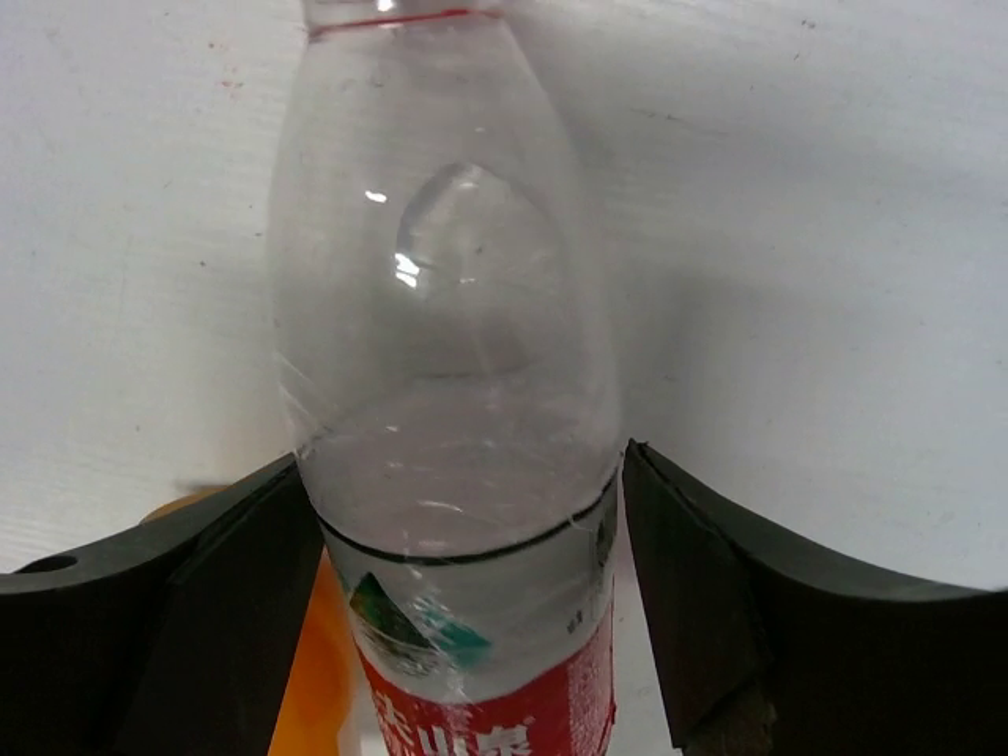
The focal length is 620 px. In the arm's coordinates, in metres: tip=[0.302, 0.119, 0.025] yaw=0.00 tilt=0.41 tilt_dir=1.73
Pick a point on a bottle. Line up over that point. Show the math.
Bottle: pixel (446, 361)
Spot straight below the gripper: (478, 455)
Offset right in the picture ~ -0.008 m
Offset up in the picture ~ 0.021 m
Picture right, in the arm's axes = (cos(yaw), sin(yaw)) = (cos(0.00), sin(0.00)) = (1.000, 0.000)
Picture up, in the arm's axes = (-sin(yaw), cos(yaw)) = (0.000, 1.000)
Move = offset right * picture right + offset up * picture up = -0.008 * (1.000, 0.000) + 0.021 * (0.000, 1.000) = (-0.008, 0.021) m
Target = tip + move = (0.302, 0.119) + (-0.008, 0.021) = (0.294, 0.140) m
Length of the move = sqrt((-0.008)**2 + 0.021**2) = 0.022 m
Lined up to begin with (within 0.02 m)? 0.022 >= 0.02, so no
